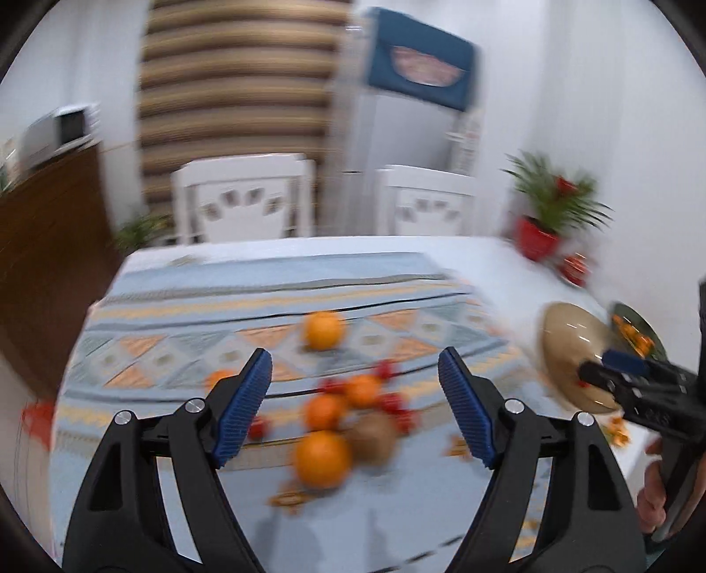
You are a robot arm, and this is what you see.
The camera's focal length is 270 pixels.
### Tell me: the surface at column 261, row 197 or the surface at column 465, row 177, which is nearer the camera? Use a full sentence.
Of the surface at column 261, row 197 and the surface at column 465, row 177, the camera is closer to the surface at column 261, row 197.

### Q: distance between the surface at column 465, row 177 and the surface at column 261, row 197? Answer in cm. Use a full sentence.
Going straight from the surface at column 465, row 177 to the surface at column 261, row 197 covers 64.0 cm.

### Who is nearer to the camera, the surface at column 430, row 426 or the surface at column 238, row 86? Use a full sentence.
Of the surface at column 430, row 426 and the surface at column 238, row 86, the lower depth value goes to the surface at column 430, row 426.

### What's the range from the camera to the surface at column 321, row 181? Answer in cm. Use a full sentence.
In this image, the depth of the surface at column 321, row 181 is roughly 168.7 cm.

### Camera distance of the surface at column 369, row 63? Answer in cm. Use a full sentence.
In camera coordinates, the surface at column 369, row 63 has a depth of 83.2 cm.

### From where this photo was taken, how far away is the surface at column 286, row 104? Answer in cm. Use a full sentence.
The surface at column 286, row 104 sits 140.7 cm from the camera.

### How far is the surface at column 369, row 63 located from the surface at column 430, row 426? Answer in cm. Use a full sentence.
The actual distance between the surface at column 369, row 63 and the surface at column 430, row 426 is close to 118.7 cm.

